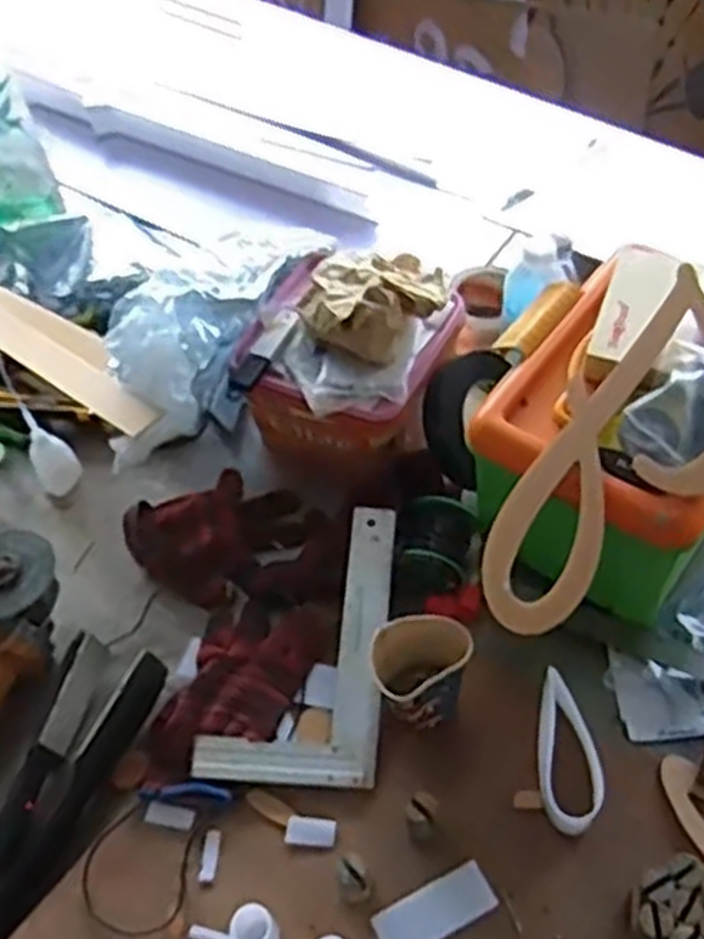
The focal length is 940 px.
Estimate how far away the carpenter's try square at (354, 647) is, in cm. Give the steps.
Edge pixels: (358, 508), (335, 789)
True size ≈ 25.1 cm
Size in pixels = sqrt((358 - 335)^2 + (789 - 508)^2) = 282 px
Distance = focal length * true size / size in pixels = 940 * 25.1 / 282 = 83.7 cm
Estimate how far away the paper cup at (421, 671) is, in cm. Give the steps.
Edge pixels: (421, 614), (422, 729)
True size ≈ 9.6 cm
Size in pixels = sqrt((422 - 421)^2 + (729 - 614)^2) = 115 px
Distance = focal length * true size / size in pixels = 940 * 9.6 / 115 = 78.5 cm
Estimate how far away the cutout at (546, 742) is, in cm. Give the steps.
Edge pixels: (554, 667), (566, 835)
True size ≈ 14.2 cm
Size in pixels = sqrt((566 - 554)^2 + (835 - 667)^2) = 168 px
Distance = focal length * true size / size in pixels = 940 * 14.2 / 168 = 79.5 cm
